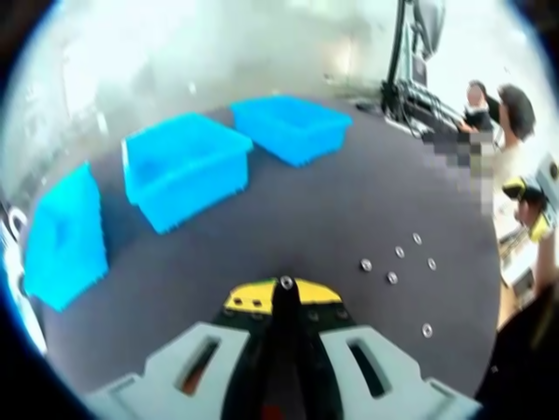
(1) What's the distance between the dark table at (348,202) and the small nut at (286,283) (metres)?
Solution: Around 0.111 m
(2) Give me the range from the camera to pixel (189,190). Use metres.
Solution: Around 0.142 m
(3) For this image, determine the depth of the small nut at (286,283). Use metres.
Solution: Around 0.116 m
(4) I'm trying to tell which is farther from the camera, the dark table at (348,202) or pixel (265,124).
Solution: Pixel (265,124)
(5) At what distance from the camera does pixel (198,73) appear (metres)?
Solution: Around 0.345 m
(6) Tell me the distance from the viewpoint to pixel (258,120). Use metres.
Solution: Around 0.231 m
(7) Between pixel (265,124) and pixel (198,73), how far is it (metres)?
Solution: Around 0.311 m
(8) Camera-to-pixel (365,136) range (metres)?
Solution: Around 0.342 m
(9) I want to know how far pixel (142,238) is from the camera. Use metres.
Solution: Around 0.132 m
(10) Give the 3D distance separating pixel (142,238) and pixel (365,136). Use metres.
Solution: Around 0.403 m
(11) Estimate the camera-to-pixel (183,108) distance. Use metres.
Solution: Around 0.378 m
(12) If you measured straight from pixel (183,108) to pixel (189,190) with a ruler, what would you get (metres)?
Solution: Around 0.371 m
